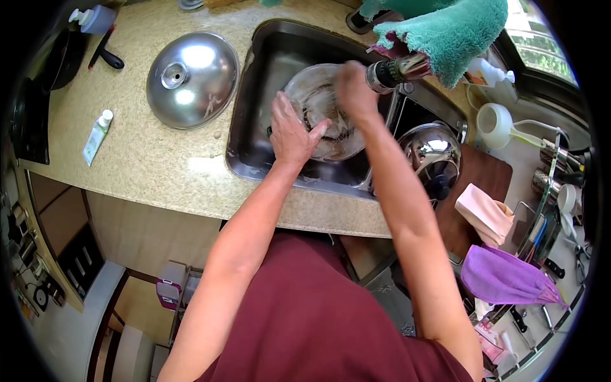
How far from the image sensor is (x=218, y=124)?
0.37 meters

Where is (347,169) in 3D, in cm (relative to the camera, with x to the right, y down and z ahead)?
(15.4, -8.9, 60.4)

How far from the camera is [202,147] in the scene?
0.39 m

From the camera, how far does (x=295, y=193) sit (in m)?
0.47

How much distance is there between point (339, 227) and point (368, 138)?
0.949 ft

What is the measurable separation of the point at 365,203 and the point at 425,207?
25.4 cm

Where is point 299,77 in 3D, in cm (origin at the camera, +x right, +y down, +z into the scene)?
(0.3, -24.9, 35.6)

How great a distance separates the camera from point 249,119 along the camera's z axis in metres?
0.53

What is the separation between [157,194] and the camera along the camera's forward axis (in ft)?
1.36

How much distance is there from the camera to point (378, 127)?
0.30 metres

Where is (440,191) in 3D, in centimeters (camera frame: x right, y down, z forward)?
(36.1, -1.5, 40.4)

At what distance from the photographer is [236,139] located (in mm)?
429

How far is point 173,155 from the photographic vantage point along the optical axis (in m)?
0.38

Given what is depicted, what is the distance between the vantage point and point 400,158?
28.6 cm
